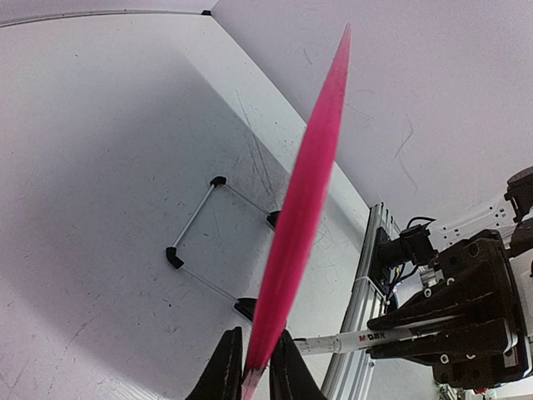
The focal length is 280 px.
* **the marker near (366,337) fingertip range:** 6.1 centimetres
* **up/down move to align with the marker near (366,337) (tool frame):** down 2.7 centimetres
